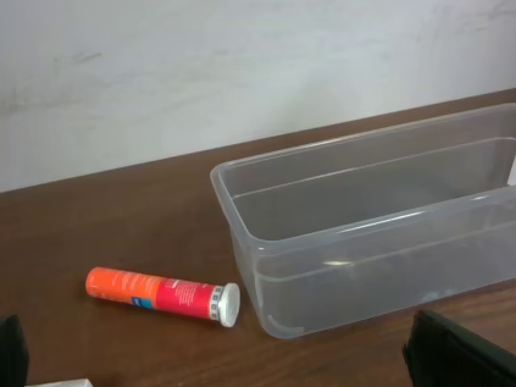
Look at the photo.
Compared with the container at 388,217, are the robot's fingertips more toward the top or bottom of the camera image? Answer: The robot's fingertips are nearer the bottom of the camera image than the container at 388,217.
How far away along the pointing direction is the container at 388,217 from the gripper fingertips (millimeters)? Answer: Close to 160 millimeters.
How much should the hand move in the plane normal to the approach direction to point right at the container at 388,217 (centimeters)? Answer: You'd move 11.3 centimeters right and 5.9 centimeters down.
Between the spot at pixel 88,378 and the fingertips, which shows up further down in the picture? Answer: In the picture, the spot at pixel 88,378 appears further down.
